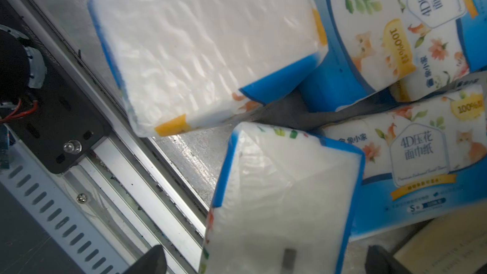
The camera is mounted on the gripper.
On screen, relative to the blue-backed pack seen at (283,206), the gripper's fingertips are lower.
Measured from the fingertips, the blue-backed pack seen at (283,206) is 0.02 meters away.
